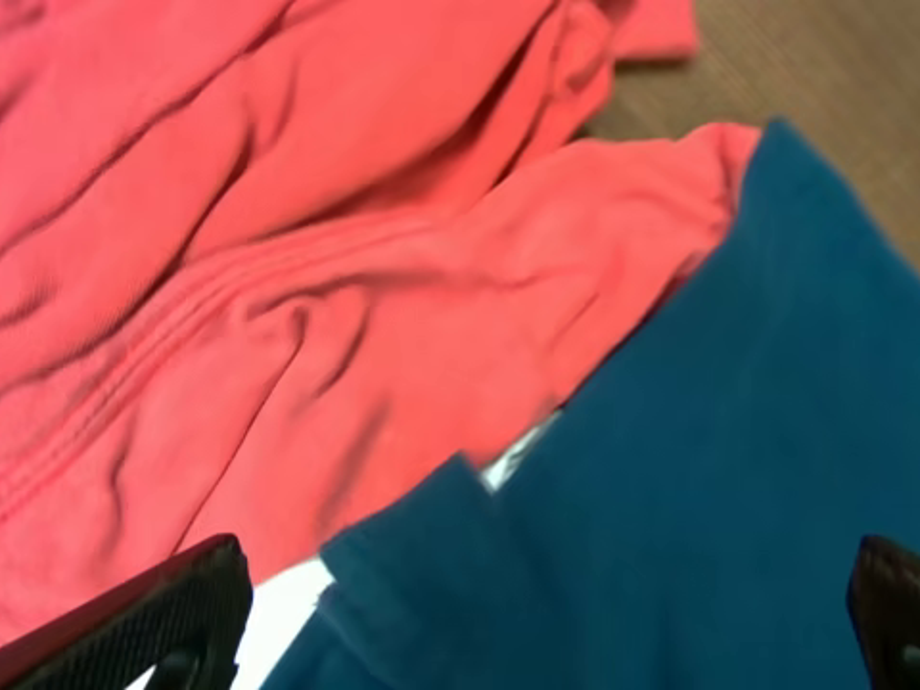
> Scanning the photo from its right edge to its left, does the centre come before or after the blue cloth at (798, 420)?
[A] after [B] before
[A]
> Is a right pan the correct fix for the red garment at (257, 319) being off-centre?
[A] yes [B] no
[B]
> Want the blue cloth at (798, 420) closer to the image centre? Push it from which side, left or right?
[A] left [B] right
[B]
